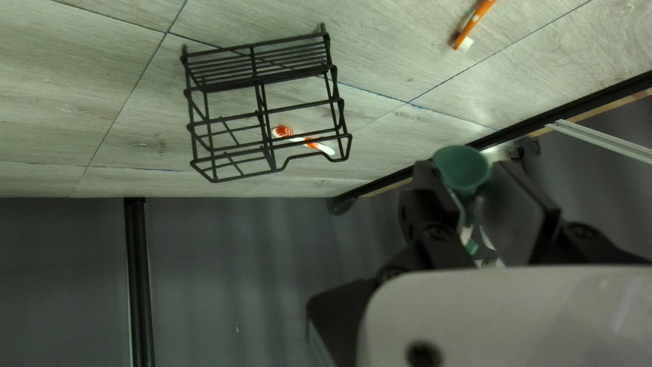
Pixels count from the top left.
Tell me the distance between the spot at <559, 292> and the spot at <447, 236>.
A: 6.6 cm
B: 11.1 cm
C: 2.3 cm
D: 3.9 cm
D

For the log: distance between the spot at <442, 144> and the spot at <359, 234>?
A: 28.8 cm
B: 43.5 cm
B

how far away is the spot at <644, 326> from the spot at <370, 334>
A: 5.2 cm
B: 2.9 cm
A

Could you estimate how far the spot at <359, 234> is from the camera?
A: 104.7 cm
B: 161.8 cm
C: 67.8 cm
A

